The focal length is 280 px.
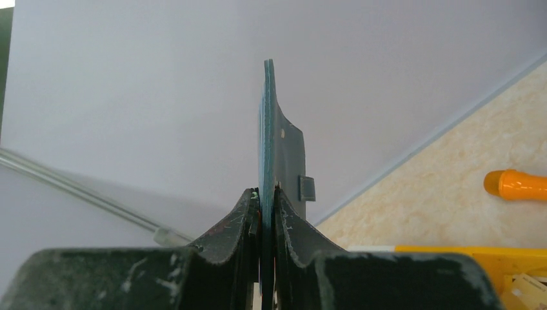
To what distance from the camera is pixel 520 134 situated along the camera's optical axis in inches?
19.41

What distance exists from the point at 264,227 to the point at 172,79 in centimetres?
61.4

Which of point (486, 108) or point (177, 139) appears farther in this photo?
point (177, 139)

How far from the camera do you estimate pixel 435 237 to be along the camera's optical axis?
526 millimetres

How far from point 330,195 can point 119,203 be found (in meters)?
0.710

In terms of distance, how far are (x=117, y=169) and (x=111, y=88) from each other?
282mm

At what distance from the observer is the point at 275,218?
0.108 m

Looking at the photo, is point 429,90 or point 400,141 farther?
point 400,141

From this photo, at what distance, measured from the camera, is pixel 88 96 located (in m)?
0.693

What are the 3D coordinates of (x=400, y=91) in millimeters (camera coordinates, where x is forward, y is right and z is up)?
(616, 281, 145)

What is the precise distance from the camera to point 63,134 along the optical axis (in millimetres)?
779

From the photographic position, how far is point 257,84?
0.637 meters

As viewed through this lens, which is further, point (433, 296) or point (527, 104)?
point (527, 104)

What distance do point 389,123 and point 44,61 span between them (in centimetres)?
82.6

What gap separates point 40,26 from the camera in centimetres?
59.5

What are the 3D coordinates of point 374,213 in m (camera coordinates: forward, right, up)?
(0.699, 0.253, -0.142)

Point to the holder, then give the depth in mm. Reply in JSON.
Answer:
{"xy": [267, 129], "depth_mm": 125}

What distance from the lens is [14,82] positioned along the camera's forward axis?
69.2cm
